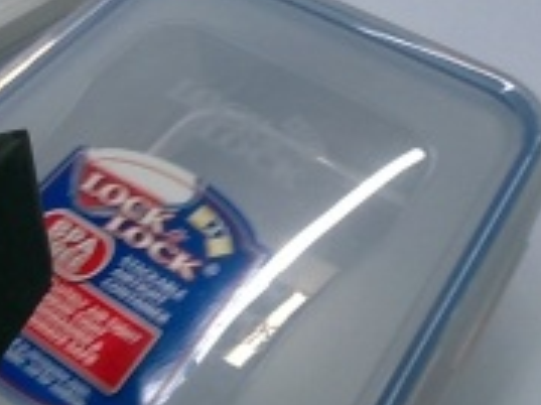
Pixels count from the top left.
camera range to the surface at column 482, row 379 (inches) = 7
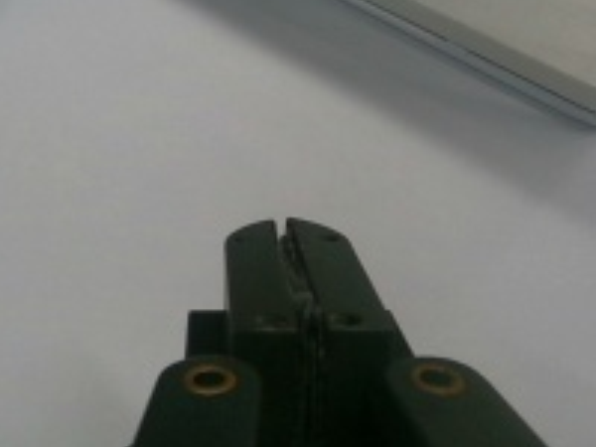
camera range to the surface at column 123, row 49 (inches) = 10
